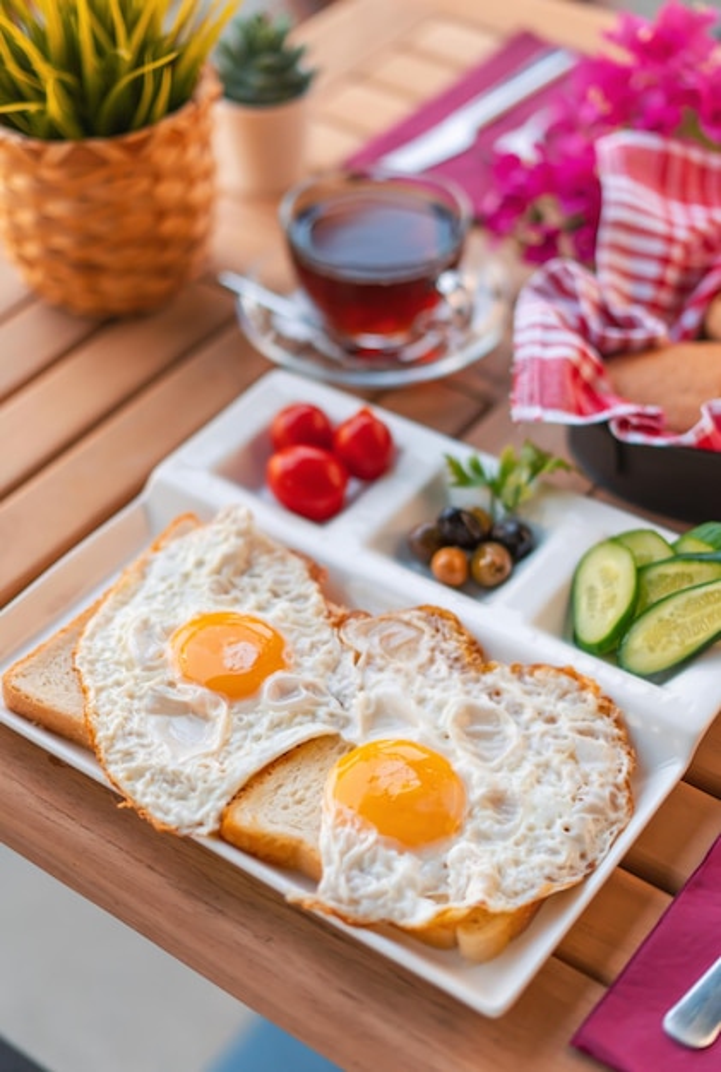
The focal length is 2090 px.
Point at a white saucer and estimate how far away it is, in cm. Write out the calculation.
Position in the image: (398, 369)
Endpoints: (247, 334), (504, 327)
Apparent span = sqrt((504 - 247)^2 + (334 - 327)^2) = 257 px
Physical span: about 13.0 cm
Distance = focal length * physical span / apparent span = 2090 * 13.0 / 257 = 105.7 cm
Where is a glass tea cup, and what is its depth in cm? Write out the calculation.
Position in the image: (379, 254)
Endpoints: (298, 184), (468, 317)
Apparent span = sqrt((468 - 298)^2 + (317 - 184)^2) = 216 px
Physical span: about 10.8 cm
Distance = focal length * physical span / apparent span = 2090 * 10.8 / 216 = 104.5 cm
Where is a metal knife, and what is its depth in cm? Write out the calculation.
Position in the image: (476, 115)
Endpoints: (391, 168), (572, 53)
Apparent span = sqrt((572 - 391)^2 + (168 - 53)^2) = 214 px
Physical span: about 12.3 cm
Distance = focal length * physical span / apparent span = 2090 * 12.3 / 214 = 120.1 cm
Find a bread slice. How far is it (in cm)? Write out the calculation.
Position in the image: (297, 843)
Endpoints: (249, 785), (506, 946)
Apparent span = sqrt((506 - 249)^2 + (946 - 785)^2) = 303 px
Physical span: about 11.8 cm
Distance = focal length * physical span / apparent span = 2090 * 11.8 / 303 = 81.4 cm
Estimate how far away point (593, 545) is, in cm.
92.2
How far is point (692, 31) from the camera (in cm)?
107.2
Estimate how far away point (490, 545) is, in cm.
92.6
